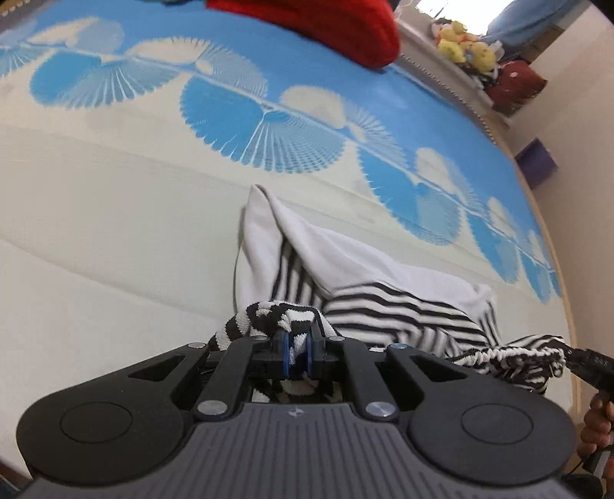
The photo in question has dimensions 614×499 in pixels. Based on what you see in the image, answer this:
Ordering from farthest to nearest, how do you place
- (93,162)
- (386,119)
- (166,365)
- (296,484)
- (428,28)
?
(428,28), (386,119), (93,162), (166,365), (296,484)

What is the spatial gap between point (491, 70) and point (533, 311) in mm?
1317

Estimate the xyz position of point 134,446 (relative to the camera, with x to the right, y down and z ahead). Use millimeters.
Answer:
(-34, 39, 41)

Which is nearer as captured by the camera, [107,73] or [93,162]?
[93,162]

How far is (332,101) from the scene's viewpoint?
512 mm

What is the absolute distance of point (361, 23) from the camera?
56.9 centimetres

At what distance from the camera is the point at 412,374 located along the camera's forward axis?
73 millimetres

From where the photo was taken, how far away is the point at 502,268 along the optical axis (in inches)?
21.99

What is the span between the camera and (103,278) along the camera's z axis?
21.2cm

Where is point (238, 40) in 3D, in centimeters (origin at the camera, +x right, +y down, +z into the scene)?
(-13.5, -46.8, 48.0)

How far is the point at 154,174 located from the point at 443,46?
143.7 centimetres

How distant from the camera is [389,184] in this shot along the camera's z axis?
46.4 centimetres

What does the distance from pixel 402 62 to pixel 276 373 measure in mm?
1276

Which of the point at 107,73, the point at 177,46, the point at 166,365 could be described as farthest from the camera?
the point at 177,46

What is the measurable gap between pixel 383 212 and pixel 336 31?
59.3 centimetres

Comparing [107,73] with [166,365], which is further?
[107,73]

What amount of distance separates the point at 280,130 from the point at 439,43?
1.26 meters

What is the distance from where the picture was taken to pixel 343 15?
55.2cm

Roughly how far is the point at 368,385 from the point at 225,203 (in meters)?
0.27

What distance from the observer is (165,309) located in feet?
0.75

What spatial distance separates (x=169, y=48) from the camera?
1.237 feet

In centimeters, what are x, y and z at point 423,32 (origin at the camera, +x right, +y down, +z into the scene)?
(66.4, -121.4, 107.8)

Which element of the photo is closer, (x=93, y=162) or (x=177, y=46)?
(x=93, y=162)
